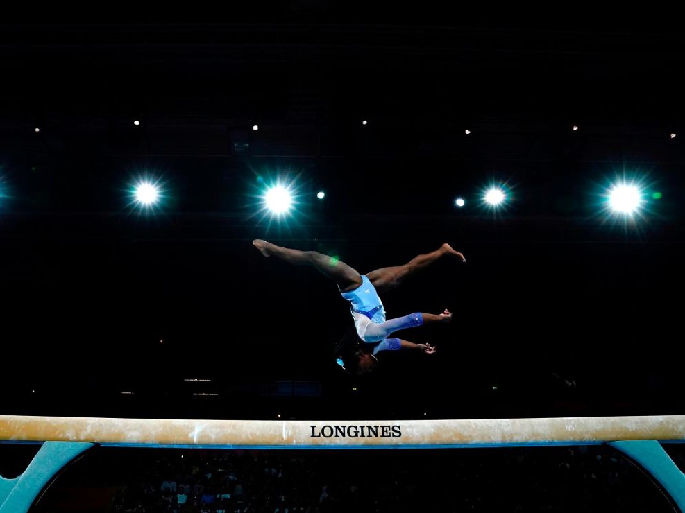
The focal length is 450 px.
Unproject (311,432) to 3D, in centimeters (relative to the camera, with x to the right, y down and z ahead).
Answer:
(-23, 132, 335)

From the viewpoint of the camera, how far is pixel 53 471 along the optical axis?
10.6 feet

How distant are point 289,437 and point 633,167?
7.84 metres

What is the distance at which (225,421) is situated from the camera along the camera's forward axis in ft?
10.6

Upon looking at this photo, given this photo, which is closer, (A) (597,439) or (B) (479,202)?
(A) (597,439)

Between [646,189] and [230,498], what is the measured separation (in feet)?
32.6

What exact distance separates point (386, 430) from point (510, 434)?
37.4 inches

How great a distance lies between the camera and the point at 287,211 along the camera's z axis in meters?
8.21

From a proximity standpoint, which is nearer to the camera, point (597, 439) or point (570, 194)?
point (597, 439)

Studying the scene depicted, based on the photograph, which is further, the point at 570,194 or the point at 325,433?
the point at 570,194

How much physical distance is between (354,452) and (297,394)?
2.27 metres

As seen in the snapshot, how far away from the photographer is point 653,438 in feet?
10.9

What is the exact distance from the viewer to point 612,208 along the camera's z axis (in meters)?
8.20

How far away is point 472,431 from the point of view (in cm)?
340

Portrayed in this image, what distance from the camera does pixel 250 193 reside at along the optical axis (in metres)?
7.82

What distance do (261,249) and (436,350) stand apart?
25.7 feet

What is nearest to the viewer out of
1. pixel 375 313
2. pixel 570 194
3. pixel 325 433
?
pixel 325 433

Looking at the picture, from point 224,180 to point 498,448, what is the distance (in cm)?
884

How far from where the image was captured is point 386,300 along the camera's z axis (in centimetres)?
953

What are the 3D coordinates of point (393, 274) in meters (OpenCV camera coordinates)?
(0.56, 0.20, 4.94)

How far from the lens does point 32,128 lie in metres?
7.40

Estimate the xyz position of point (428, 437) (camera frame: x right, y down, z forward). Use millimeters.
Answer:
(648, 1361, 3357)

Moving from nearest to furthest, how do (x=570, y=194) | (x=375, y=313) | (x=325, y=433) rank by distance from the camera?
1. (x=325, y=433)
2. (x=375, y=313)
3. (x=570, y=194)
